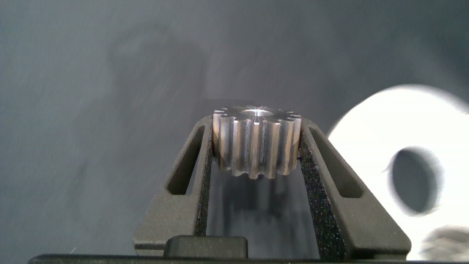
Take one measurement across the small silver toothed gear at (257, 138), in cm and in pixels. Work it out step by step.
True span ≈ 3.3 cm
Opposite edges: (257, 107), (257, 177)
Apparent span = 177 − 107 = 70 px
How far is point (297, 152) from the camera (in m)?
0.109
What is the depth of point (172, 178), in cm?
8.1
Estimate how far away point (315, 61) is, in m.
0.182
